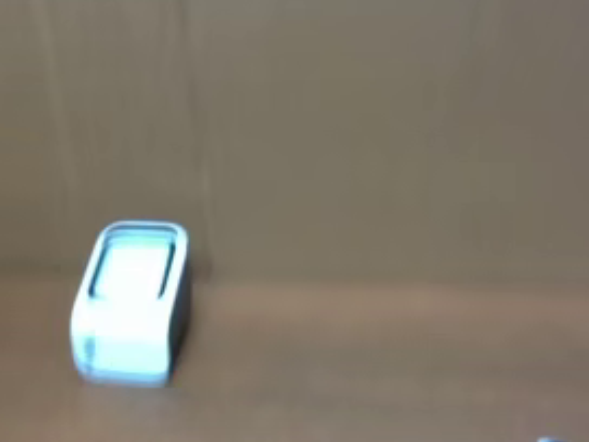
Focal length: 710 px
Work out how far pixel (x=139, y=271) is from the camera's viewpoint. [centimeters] 62.4cm
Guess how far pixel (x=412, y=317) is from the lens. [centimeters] 68.4cm
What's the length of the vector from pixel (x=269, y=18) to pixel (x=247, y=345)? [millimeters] 295mm
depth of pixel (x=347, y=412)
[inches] 22.7in
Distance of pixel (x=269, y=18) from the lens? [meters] 0.618m
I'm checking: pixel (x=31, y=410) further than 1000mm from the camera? No
